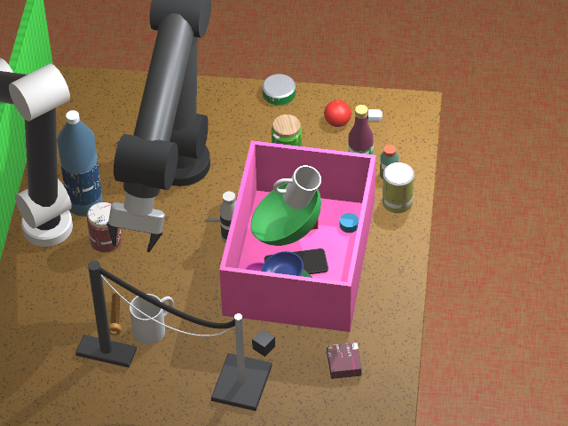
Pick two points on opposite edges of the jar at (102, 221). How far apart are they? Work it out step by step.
True size ≈ 12.1 cm
Edge pixels: (100, 202), (107, 251)
Size in pixels = sqrt((107 - 100)^2 + (251 - 202)^2) = 49 px
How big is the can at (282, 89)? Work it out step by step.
True size ≈ 8.1 cm
Edge pixels: (263, 89), (295, 89)
Size in pixels = 295 - 263 = 32 px
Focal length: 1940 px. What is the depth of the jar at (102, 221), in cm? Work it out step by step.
Distance = focal length * true size / size in pixels = 1940 * 12.1 / 49 = 479.1 cm
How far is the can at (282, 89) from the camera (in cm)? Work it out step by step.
Distance = focal length * true size / size in pixels = 1940 * 8.1 / 32 = 491.1 cm
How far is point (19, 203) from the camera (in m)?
4.61
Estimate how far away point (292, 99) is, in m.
4.95
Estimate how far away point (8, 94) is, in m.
4.32
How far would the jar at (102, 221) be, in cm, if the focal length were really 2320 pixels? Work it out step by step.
Distance = focal length * true size / size in pixels = 2320 * 12.1 / 49 = 572.9 cm
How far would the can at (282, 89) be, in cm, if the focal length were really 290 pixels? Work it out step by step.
Distance = focal length * true size / size in pixels = 290 * 8.1 / 32 = 73.4 cm
